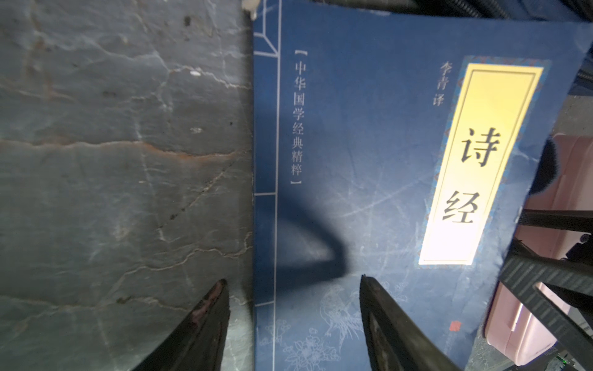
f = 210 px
Q1. Shift needed to aim at the yellow label at [473, 173], excluding any forward motion? No need to be exact.
A1. right by 81 millimeters / up by 47 millimeters

Q2. what's the forward distance to the yellow label at [473, 173] from the fingertips along the gripper's pointing direction
No need to be exact.
A2. 21 millimeters

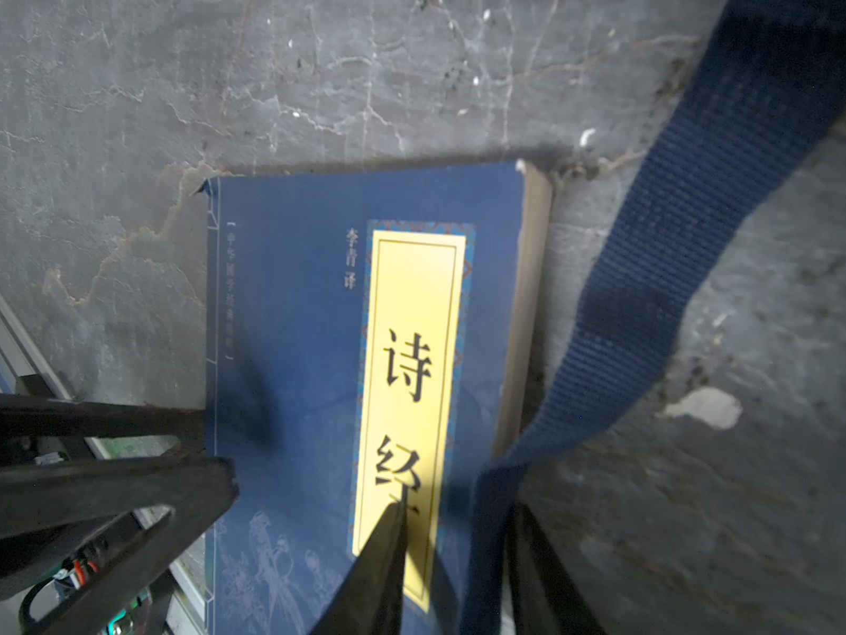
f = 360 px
Q3. Shift needed to aim at the blue webbing strap at [660, 247], excluding any forward motion? No need to be exact.
A3. right by 43 millimeters / up by 66 millimeters

Q4. what's the forward distance to the blue webbing strap at [660, 247] from the fingertips along the gripper's pointing direction
No need to be exact.
A4. 11 millimeters

